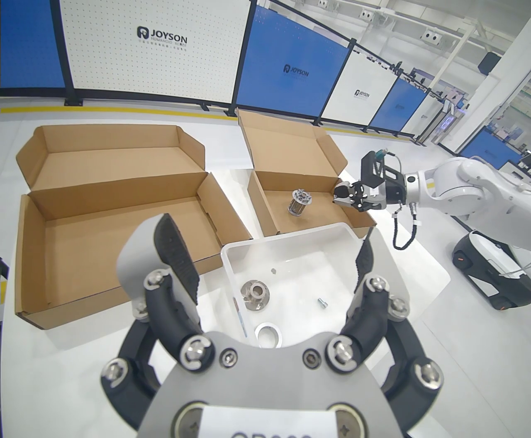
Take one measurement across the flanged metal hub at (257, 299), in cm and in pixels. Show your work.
Real size ≈ 5.7 cm
Endpoints: (251, 280), (261, 310)
Size in the image = √((261 - 251)² + (310 - 280)²) = 32 px
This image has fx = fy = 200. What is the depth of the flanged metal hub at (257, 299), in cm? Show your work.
Distance from the camera = focal length · real size / size in the image = 200 · 5.7 / 32 = 35.6 cm
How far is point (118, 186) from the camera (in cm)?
37.8
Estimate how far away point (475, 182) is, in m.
0.320
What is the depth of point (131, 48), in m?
1.435
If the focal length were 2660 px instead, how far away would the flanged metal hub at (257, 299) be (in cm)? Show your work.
Distance from the camera = focal length · real size / size in the image = 2660 · 5.7 / 32 = 473.8 cm
